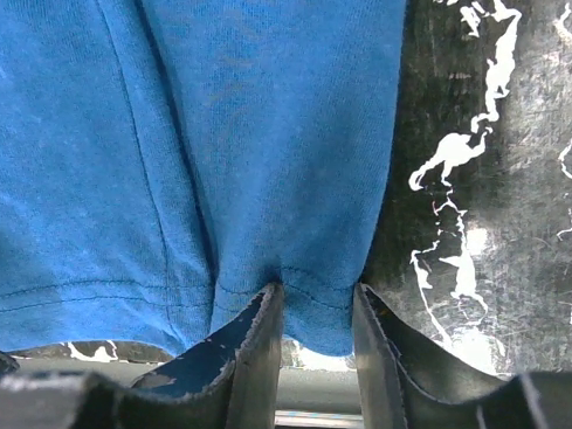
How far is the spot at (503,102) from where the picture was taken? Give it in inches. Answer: 4.5 inches.
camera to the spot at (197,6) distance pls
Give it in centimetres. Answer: 12.0 centimetres.
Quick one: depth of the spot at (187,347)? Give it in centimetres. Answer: 15.7 centimetres.
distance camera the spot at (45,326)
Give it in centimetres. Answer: 17.1 centimetres.
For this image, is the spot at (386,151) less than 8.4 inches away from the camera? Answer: Yes.
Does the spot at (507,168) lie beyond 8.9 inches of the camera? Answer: No.
